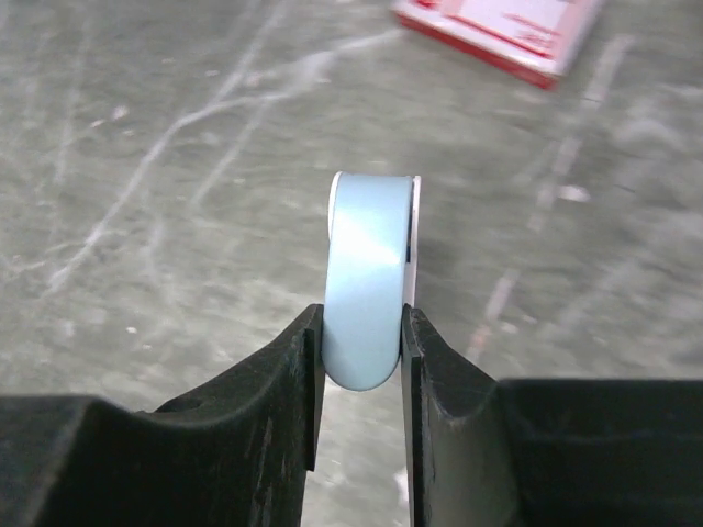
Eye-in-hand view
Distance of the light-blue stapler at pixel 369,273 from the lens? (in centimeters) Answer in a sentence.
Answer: The distance from the camera to the light-blue stapler at pixel 369,273 is 13.5 centimeters.
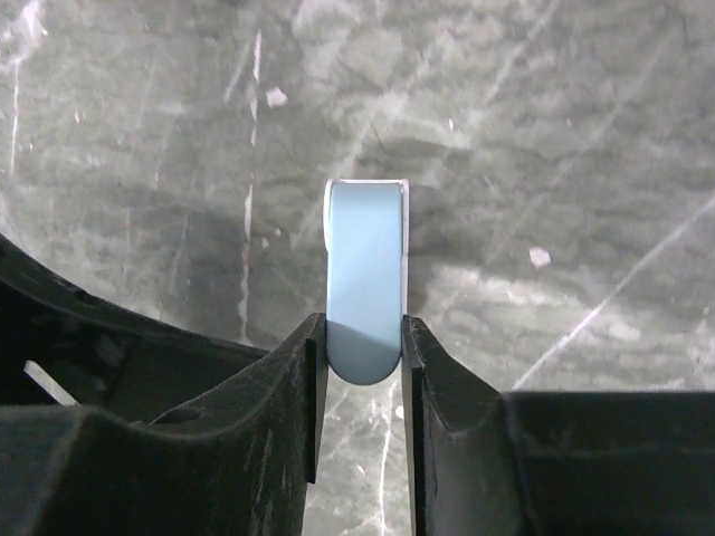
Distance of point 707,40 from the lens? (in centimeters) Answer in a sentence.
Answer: The distance from the camera to point 707,40 is 12.5 centimeters.
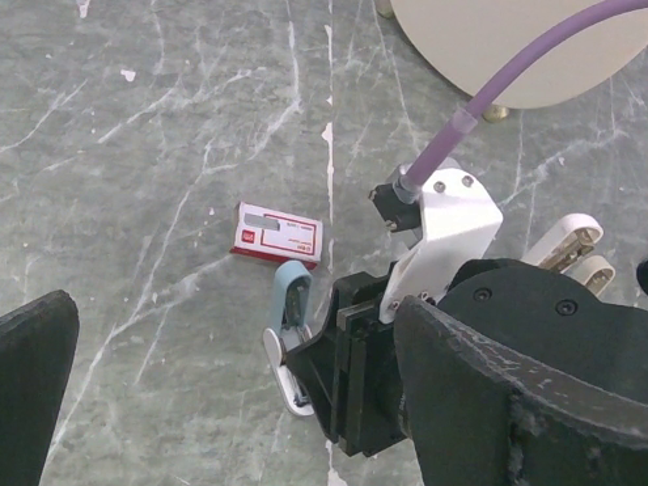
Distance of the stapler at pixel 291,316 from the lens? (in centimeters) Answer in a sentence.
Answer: The distance from the camera to the stapler at pixel 291,316 is 38.9 centimeters.
